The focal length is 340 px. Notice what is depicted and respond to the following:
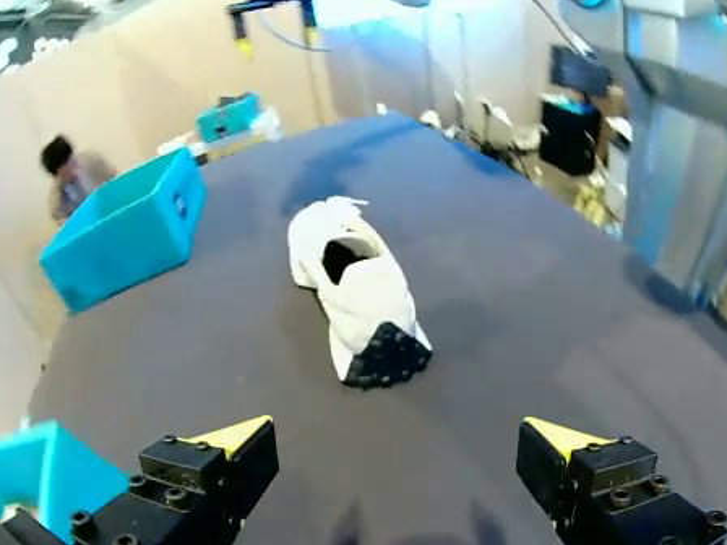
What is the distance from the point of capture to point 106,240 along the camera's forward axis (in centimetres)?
46.5

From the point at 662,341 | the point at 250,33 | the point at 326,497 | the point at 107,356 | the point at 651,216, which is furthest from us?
the point at 250,33

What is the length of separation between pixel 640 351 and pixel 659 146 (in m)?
0.531

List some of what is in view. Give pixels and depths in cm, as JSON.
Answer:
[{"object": "shoe", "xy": [356, 286], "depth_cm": 25.4}]

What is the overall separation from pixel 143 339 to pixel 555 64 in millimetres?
2973

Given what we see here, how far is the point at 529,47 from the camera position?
198.3 cm

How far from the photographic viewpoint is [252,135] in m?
1.690

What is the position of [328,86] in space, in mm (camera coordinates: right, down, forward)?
(-270, -1297, 2146)

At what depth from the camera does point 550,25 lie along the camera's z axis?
1.867 m

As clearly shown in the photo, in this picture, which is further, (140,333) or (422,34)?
(422,34)

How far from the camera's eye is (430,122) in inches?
79.28

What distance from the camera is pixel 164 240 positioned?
51.1cm

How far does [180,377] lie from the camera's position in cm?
34.9

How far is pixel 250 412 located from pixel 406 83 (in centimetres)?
236.1

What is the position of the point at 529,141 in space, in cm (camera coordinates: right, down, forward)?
(103.7, -85.5, 189.8)

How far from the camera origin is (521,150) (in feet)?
6.585

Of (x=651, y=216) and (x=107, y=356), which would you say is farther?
(x=651, y=216)

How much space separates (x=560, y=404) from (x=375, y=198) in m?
0.459
